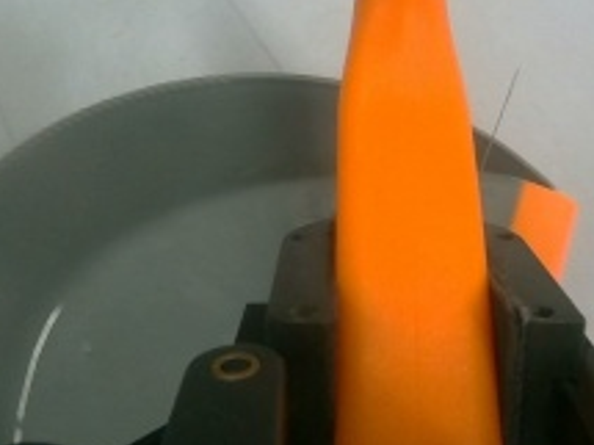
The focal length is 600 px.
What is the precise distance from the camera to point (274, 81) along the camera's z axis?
171 millimetres

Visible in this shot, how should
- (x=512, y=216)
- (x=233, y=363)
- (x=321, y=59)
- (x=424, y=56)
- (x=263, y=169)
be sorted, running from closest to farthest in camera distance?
(x=233, y=363), (x=424, y=56), (x=512, y=216), (x=263, y=169), (x=321, y=59)

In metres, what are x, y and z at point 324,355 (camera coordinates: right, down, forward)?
(0.004, 0.017, 0.076)

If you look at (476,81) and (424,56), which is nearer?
(424,56)

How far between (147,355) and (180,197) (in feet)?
0.155

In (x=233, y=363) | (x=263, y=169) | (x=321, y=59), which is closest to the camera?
(x=233, y=363)

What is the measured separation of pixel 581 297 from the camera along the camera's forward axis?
0.514 ft

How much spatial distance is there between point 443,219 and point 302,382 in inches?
1.28

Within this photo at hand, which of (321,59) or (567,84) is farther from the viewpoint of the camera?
(321,59)

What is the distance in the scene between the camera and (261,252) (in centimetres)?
18.1

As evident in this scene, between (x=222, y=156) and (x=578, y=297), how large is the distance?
108 millimetres

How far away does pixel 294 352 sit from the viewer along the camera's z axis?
0.250 feet

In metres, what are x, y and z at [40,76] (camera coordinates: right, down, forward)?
(-0.095, -0.054, 0.232)

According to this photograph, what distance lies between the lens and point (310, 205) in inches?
7.16

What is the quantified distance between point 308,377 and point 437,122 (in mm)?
48

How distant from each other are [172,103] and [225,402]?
0.396 ft

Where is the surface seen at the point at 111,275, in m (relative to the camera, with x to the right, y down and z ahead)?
(-0.055, 0.016, 0.186)

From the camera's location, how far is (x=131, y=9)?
237 millimetres

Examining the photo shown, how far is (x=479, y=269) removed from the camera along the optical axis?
0.280 feet

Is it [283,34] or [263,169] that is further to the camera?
[283,34]

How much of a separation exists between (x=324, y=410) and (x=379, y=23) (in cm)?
7.2

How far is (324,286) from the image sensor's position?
0.279ft

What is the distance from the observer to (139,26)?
233mm
